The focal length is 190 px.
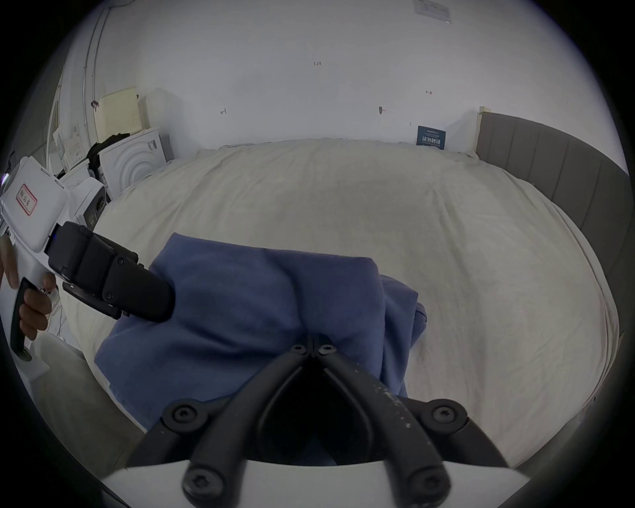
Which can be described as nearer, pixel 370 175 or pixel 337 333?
pixel 337 333

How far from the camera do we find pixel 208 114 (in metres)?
0.923

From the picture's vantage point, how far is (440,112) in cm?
70.3

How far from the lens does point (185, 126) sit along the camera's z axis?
98.5cm

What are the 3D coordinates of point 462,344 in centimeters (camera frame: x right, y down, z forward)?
(11.9, 7.3, 11.2)

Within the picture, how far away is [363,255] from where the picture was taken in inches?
7.65

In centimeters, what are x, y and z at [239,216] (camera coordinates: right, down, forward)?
(-11.7, -5.6, 26.2)

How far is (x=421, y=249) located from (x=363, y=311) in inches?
5.26

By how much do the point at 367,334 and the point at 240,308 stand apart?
84 millimetres

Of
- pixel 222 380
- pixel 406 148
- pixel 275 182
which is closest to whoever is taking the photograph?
pixel 222 380

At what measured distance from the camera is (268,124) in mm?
951

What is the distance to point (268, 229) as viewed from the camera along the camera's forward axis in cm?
23.5

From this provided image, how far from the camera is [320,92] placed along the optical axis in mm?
787

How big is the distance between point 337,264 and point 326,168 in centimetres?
34.3

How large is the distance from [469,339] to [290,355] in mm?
145

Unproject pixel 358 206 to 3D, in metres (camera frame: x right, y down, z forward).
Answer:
(0.059, -0.071, 0.266)

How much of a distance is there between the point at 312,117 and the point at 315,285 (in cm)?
111.9

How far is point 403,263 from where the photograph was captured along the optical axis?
18.3cm

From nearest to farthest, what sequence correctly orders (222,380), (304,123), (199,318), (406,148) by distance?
1. (222,380)
2. (199,318)
3. (406,148)
4. (304,123)

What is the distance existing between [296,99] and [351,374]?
3.990 feet

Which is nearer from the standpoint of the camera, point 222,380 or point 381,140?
point 222,380

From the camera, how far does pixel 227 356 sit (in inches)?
4.14
